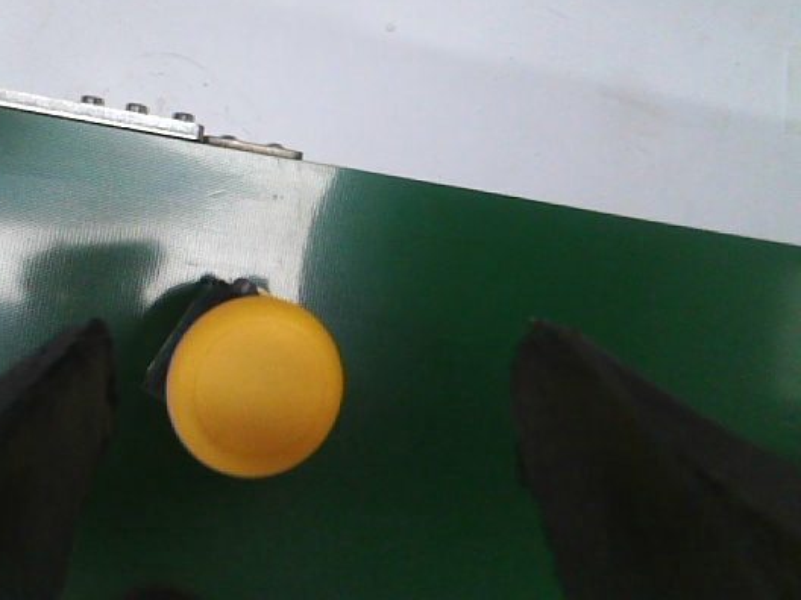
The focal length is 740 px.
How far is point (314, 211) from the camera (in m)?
0.239
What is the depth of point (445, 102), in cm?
32.7
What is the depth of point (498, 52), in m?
0.337
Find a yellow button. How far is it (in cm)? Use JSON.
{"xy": [257, 368], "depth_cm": 16.3}
